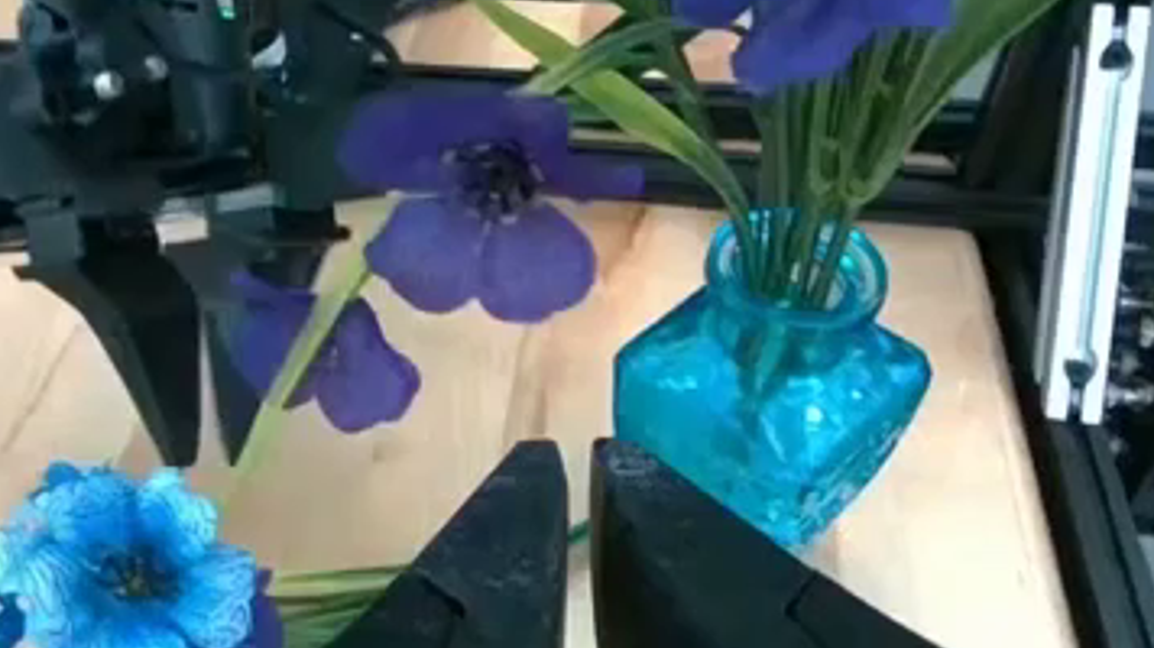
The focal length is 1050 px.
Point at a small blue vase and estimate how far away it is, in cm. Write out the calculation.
Position in the image: (773, 393)
Edges: (688, 301), (897, 439)
Size in the image = √((897 - 688)² + (439 - 301)²) = 250 px
Real size ≈ 6.8 cm
Depth = focal length · real size / size in the image = 1050 · 6.8 / 250 = 28.6 cm
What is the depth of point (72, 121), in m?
0.252
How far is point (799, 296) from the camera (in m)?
0.265
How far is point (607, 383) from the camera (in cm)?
41.1
